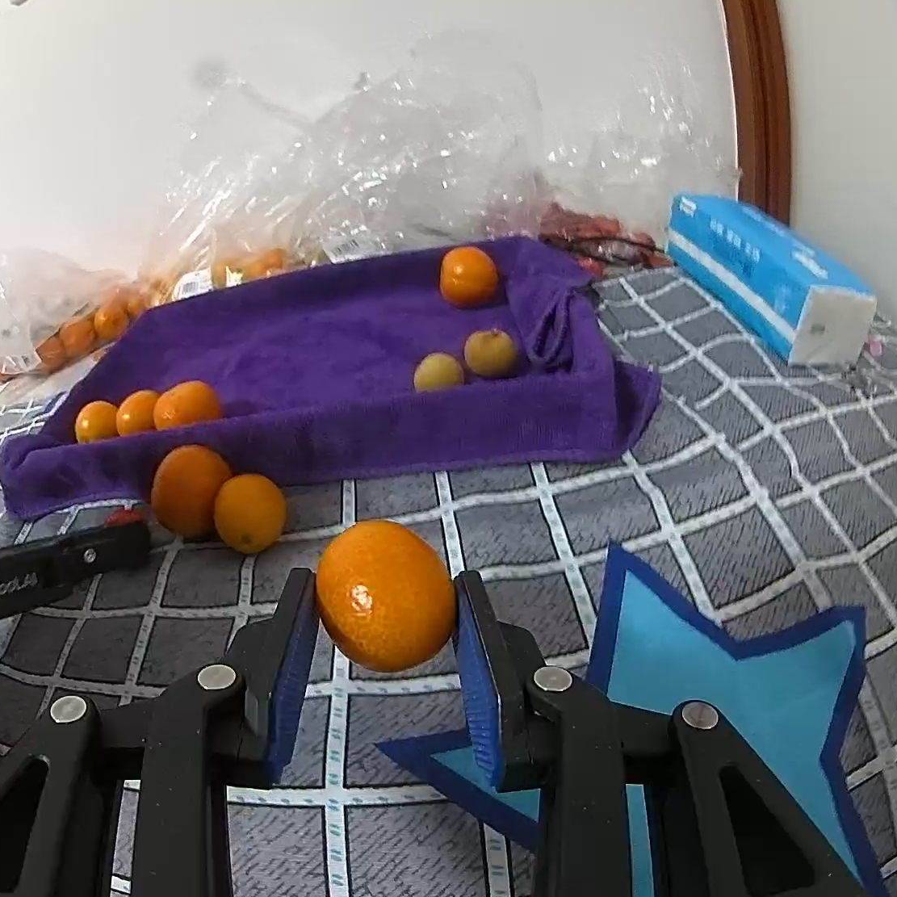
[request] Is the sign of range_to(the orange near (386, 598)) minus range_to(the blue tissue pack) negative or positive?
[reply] Negative
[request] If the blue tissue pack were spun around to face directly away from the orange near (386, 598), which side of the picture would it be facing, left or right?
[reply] Right
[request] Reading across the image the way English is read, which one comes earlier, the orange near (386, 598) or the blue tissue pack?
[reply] The orange
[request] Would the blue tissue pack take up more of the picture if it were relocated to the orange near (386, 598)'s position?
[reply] Yes
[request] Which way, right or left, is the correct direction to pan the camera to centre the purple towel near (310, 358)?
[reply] Left
